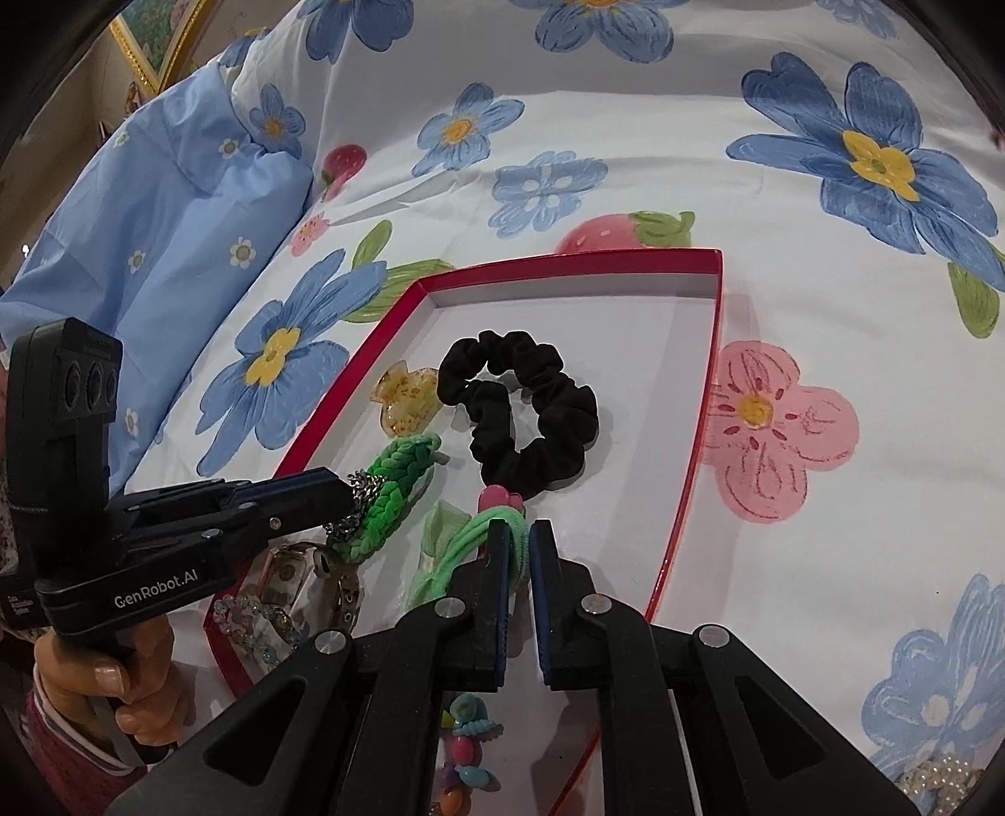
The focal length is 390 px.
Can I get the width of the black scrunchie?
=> roughly 48mm
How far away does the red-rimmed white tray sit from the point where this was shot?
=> roughly 188mm
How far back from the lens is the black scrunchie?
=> roughly 151mm
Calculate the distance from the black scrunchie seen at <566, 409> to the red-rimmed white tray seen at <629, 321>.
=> roughly 72mm
